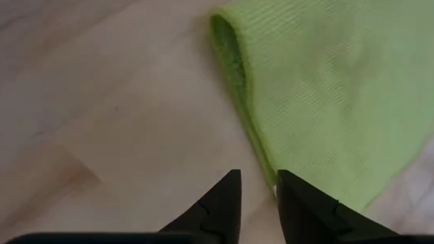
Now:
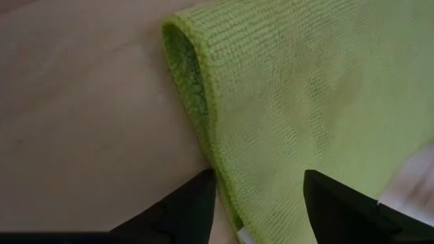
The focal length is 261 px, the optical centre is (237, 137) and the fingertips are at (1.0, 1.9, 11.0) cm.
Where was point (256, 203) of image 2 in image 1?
[289, 162]
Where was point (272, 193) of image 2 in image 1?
[302, 154]
